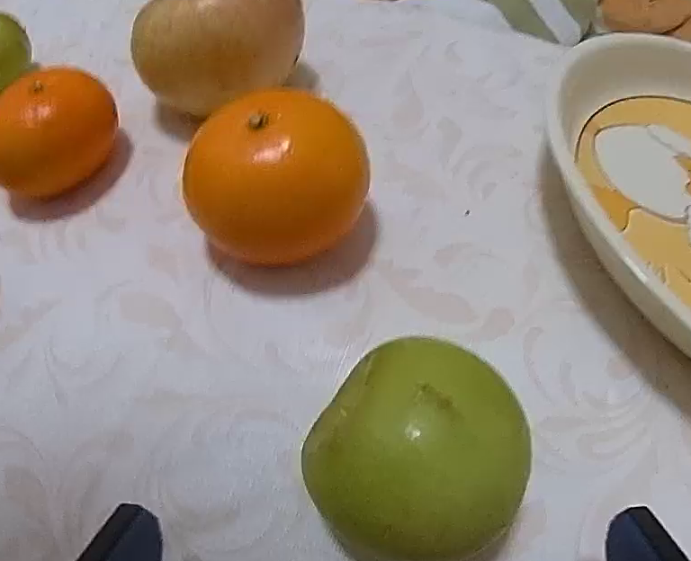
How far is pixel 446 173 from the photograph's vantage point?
207 millimetres

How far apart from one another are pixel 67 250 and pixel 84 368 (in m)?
0.053

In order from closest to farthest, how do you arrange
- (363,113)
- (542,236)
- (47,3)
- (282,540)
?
(282,540) → (542,236) → (363,113) → (47,3)

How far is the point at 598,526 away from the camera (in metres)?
0.132

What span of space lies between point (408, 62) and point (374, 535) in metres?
0.218

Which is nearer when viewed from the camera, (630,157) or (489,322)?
(489,322)

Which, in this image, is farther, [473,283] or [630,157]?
[630,157]

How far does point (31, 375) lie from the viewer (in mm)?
161

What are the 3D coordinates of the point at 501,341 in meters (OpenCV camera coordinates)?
(0.048, 0.018, 0.166)

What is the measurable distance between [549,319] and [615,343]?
0.024 metres

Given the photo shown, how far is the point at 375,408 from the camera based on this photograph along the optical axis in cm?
11.0

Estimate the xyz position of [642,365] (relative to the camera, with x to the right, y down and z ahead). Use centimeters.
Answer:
(9.7, 2.5, 16.1)

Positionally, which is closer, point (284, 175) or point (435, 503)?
point (435, 503)

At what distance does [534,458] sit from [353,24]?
0.234m

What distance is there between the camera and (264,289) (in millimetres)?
178

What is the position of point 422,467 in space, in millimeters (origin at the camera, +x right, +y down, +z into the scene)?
(15, 36, 103)

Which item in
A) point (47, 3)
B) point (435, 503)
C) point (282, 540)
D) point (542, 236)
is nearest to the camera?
point (435, 503)

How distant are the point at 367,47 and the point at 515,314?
162 millimetres

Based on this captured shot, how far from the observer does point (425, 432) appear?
0.105m

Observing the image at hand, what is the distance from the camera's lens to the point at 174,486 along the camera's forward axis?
141mm

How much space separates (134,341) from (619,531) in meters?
0.148

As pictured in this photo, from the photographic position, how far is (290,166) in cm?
15.1

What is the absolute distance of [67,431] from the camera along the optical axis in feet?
0.493
